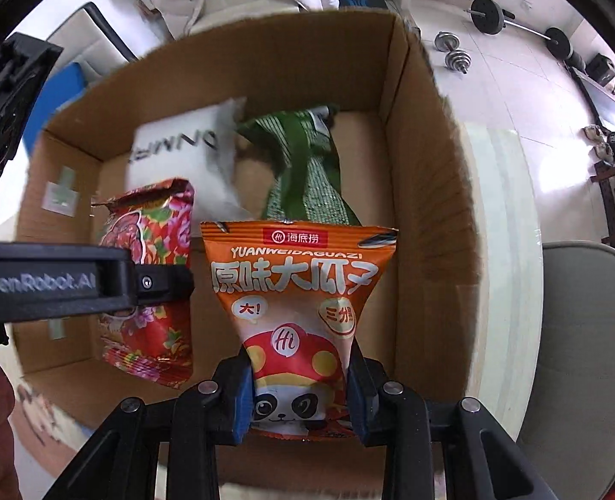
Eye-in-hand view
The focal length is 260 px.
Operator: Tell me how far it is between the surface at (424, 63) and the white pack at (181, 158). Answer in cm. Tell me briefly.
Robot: 16.2 cm
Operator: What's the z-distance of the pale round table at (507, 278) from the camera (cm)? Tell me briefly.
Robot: Close to 19.0 cm.
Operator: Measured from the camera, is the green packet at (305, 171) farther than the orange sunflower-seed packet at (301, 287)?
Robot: yes
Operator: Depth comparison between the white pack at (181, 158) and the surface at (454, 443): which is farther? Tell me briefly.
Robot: The white pack at (181, 158).
